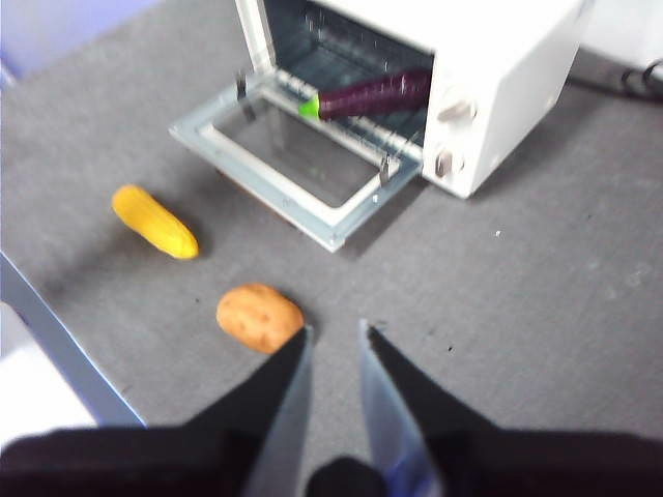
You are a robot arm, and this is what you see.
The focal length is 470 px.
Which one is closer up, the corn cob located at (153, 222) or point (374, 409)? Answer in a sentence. It's point (374, 409).
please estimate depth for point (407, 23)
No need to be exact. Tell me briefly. Depth: 0.43m.
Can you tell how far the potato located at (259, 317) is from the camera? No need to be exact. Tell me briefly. About 0.45m.
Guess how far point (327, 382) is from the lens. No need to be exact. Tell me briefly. 0.47m.
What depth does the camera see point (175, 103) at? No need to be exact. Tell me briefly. Looks like 0.69m.
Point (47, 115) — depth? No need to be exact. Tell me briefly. Close to 0.69m.
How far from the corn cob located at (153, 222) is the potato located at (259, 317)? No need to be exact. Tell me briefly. Around 0.19m.
